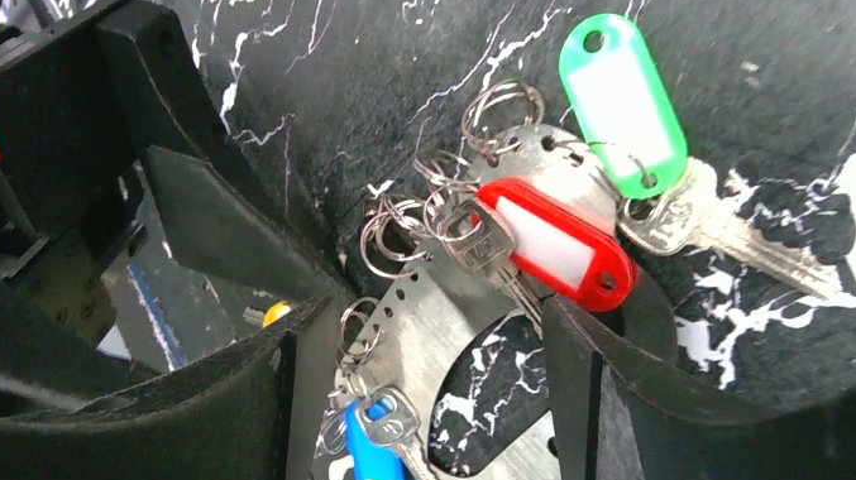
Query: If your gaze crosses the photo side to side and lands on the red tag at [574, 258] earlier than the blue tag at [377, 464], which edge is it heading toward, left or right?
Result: left
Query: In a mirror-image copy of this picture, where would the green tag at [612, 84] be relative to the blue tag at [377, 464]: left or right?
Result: left
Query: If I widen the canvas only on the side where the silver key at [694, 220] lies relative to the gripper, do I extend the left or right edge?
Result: right
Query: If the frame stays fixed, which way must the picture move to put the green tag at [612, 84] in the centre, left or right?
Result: left
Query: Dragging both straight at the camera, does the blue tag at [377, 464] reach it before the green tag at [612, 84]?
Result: no
